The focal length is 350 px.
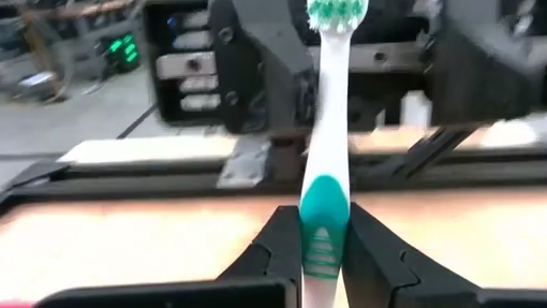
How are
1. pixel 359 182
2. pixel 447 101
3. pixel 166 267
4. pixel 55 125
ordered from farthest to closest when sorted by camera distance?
1. pixel 55 125
2. pixel 359 182
3. pixel 166 267
4. pixel 447 101

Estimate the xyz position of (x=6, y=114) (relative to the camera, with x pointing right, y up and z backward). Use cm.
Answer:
(-274.2, 40.9, -368.1)

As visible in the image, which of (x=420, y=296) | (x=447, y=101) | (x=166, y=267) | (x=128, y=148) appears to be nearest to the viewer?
(x=420, y=296)

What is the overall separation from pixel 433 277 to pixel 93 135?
3274mm

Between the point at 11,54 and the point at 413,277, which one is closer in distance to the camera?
the point at 413,277

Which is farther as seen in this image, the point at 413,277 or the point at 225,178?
the point at 225,178

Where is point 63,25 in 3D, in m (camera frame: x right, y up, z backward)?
(-2.506, 1.541, -4.247)

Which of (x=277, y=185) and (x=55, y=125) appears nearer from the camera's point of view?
(x=277, y=185)

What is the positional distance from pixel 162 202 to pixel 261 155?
13.8 centimetres

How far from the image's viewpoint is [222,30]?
0.472 feet

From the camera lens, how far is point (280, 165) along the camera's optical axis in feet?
1.381

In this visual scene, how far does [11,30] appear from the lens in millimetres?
3952

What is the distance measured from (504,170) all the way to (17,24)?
16.143ft

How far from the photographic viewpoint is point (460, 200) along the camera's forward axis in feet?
1.238

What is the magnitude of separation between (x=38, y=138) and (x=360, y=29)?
11.509 ft

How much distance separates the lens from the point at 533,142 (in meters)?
0.431

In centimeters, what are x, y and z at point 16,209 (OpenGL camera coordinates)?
(-32.7, -7.1, -45.5)

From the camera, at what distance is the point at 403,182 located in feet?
1.300

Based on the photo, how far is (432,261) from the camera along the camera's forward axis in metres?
0.067

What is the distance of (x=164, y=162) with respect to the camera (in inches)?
19.40

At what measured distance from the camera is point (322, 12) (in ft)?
0.289

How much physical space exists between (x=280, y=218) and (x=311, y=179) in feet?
0.043

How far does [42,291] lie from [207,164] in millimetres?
221
